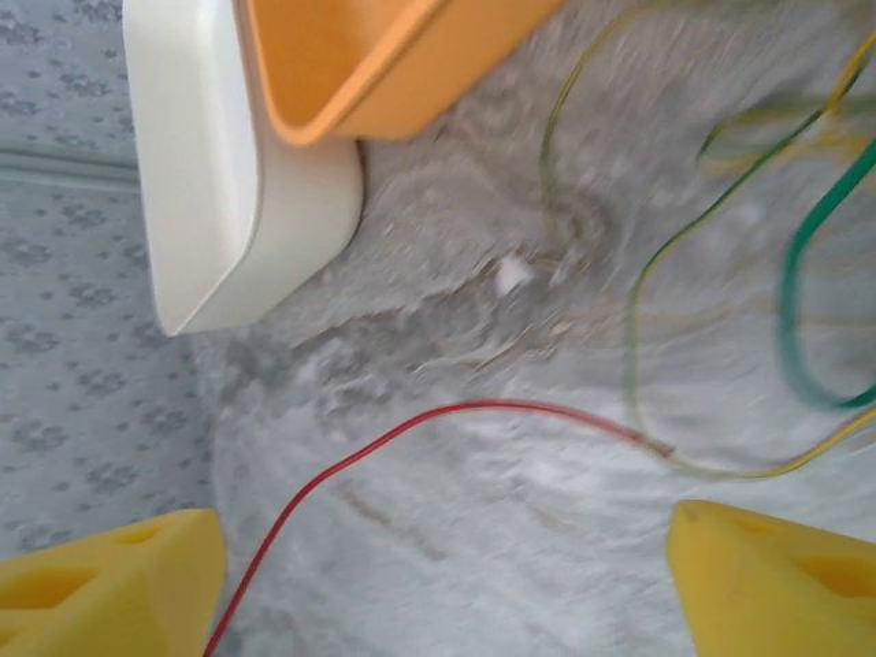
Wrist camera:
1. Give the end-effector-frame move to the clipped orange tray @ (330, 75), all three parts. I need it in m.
0.061 m to the left, 0.073 m up and 0.259 m forward.
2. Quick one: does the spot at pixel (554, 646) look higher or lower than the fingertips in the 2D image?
In the 2D image, the spot at pixel (554, 646) appears lower than the fingertips.
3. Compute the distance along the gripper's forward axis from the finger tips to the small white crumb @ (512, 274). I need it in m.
That'd be 0.167 m.
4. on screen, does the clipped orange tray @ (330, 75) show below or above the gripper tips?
In the picture, the clipped orange tray @ (330, 75) is above the gripper tips.
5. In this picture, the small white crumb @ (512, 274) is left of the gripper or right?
Right, no doubt.
